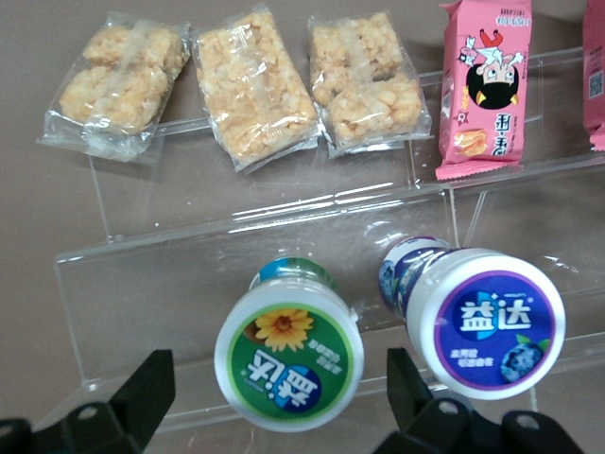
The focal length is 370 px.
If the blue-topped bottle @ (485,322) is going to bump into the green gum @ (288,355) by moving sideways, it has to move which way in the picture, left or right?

left

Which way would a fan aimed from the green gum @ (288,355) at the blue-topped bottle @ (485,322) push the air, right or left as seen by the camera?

right

